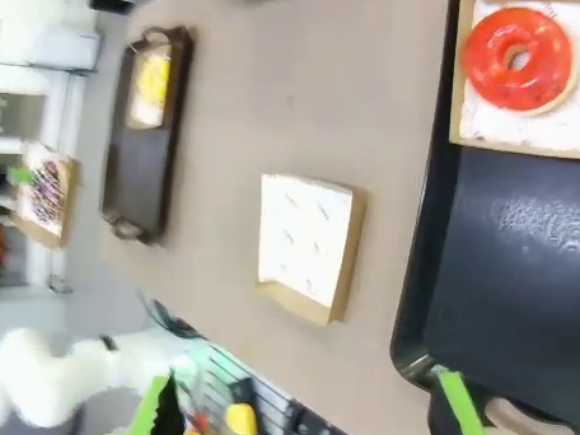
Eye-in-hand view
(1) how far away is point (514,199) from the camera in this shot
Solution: Close to 34.7 cm.
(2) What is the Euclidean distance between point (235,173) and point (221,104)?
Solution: About 11.4 cm, straight-line.
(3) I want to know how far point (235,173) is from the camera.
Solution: Estimated at 63.0 cm.
